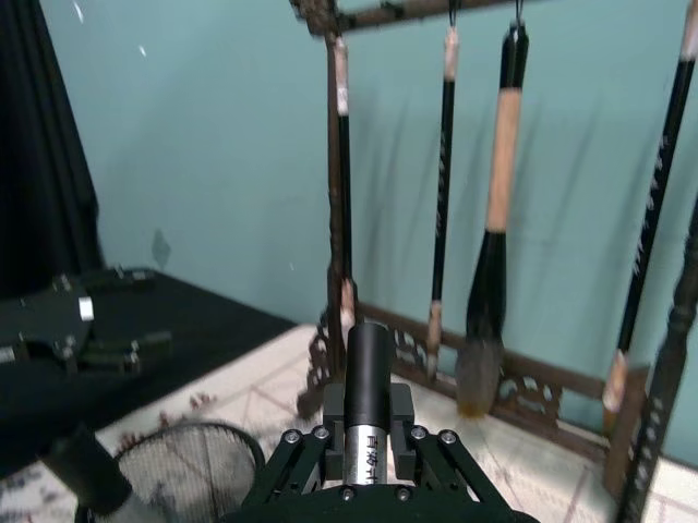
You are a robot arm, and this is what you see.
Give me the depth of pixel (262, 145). It's roughly 55.3 centimetres from the lens.
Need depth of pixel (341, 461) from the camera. About 14.2 centimetres.
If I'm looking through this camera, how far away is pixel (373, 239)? Close to 48.6 centimetres.
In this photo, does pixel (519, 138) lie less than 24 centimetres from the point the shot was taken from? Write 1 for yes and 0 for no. 0
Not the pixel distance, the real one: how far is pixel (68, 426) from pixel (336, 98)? 38.0 centimetres or so.
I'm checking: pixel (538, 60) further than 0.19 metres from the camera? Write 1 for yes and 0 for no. 1
